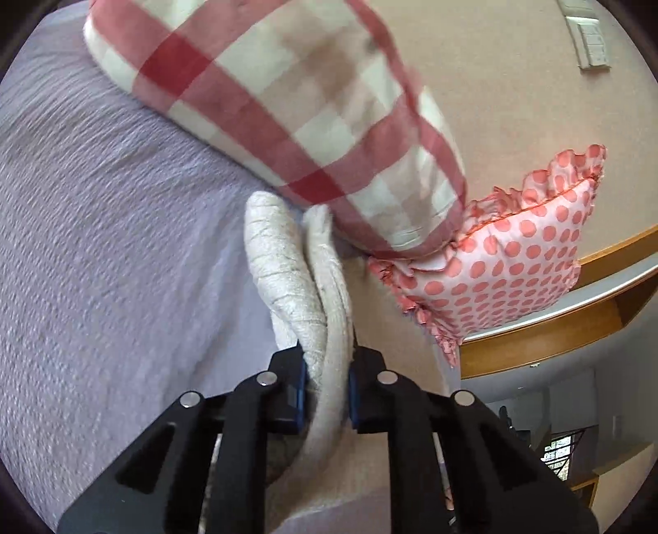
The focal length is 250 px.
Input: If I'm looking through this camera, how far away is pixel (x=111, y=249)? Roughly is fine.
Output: It's 89mm away.
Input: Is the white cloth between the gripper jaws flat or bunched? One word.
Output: bunched
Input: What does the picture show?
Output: A black gripper holds a bunched white cloth over a greyish-purple bed or couch surface, with a red-and-white checked pillow and a pink polka-dot frilled pillow nearby.
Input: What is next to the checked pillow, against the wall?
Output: a pink polka-dot pillow
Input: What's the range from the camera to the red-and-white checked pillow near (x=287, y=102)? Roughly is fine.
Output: About 119mm.
